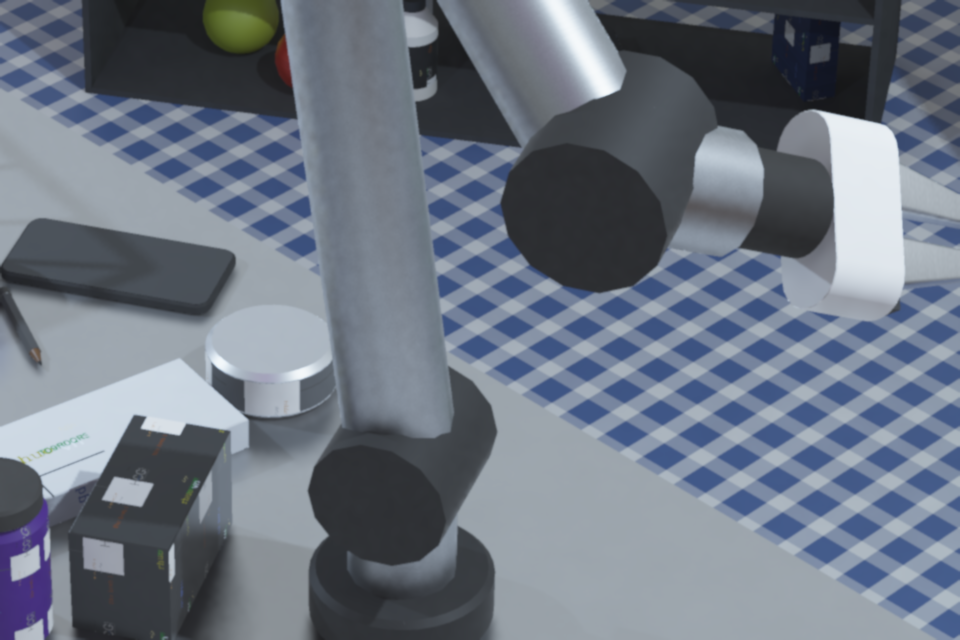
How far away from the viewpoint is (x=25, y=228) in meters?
2.757

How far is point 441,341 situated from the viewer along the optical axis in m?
2.323

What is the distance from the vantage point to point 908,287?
2.098 m

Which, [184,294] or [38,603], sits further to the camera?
[184,294]

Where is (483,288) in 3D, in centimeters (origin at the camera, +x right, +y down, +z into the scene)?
(0.4, -3.2, 410.2)

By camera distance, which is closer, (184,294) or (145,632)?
(145,632)

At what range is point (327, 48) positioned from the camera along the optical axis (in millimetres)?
2192

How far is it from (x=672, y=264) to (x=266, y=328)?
1.565 metres

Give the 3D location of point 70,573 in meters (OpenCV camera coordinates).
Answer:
(-0.242, 0.150, 2.395)

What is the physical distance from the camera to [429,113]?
4.359 meters

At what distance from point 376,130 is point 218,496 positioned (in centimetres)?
33.5

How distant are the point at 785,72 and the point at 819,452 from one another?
0.672 m

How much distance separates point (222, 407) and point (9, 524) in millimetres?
260

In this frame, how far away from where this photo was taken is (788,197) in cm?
203.3

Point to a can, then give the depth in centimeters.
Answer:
(270, 361), 258.8 centimeters

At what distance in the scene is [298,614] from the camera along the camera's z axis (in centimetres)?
243.5

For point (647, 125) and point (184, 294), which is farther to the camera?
point (184, 294)

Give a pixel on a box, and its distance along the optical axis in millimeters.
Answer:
(150, 529), 2382 millimeters

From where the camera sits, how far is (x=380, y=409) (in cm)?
231.7
